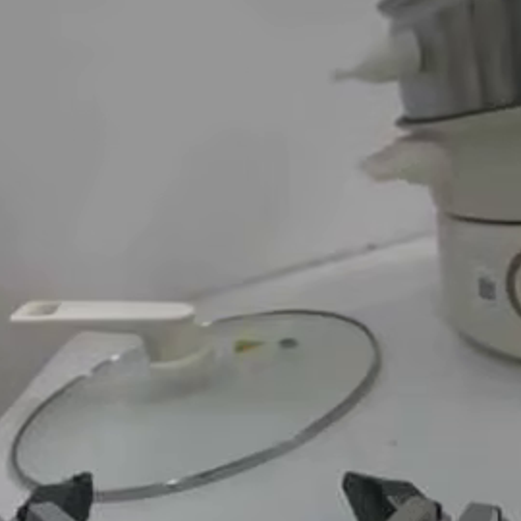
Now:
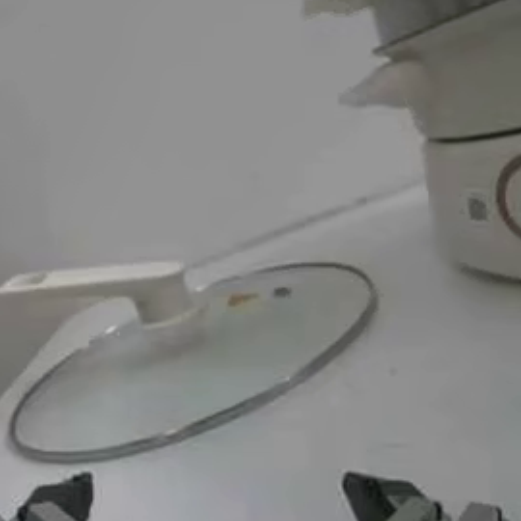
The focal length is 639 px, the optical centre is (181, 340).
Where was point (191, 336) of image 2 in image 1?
[196, 378]
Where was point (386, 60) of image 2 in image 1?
[408, 133]
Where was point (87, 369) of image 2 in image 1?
[91, 400]
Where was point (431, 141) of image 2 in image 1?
[446, 216]
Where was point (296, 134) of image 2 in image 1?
[311, 178]
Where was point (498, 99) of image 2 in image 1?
[516, 191]
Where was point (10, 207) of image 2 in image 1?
[24, 225]
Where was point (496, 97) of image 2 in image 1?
[514, 189]
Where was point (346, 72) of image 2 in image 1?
[365, 123]
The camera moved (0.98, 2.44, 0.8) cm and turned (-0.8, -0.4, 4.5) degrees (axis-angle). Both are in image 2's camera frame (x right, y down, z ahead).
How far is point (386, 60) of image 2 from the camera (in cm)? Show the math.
Same point in image 1: (408, 133)
Lens distortion: small
With the camera's turn undone = (408, 133) rotated by (0.8, 0.4, -4.5) degrees = (397, 105)
Disparity in y = 105 - 60 = 45 px
Pixels from centre = 105 - 340 = -235 px
Depth = (focal length · move down - pixels from centre · move ahead) / disparity = (639 · 2.44 - (-235) · 0.8) / 45 = (1559.16 - (-188)) / 45 = 1747.16 / 45 = 38.8 cm
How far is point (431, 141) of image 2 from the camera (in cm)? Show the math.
Same point in image 1: (446, 216)
Lens distortion: small
With the camera's turn undone = (446, 216) rotated by (0.8, 0.4, -4.5) degrees = (441, 186)
Disparity in y = 186 - 141 = 45 px
Pixels from centre = 186 - 340 = -154 px
Depth = (focal length · move down - pixels from centre · move ahead) / disparity = (639 · 2.44 - (-154) · 0.8) / 45 = (1559.16 - (-123.2)) / 45 = 1682.36 / 45 = 37.4 cm
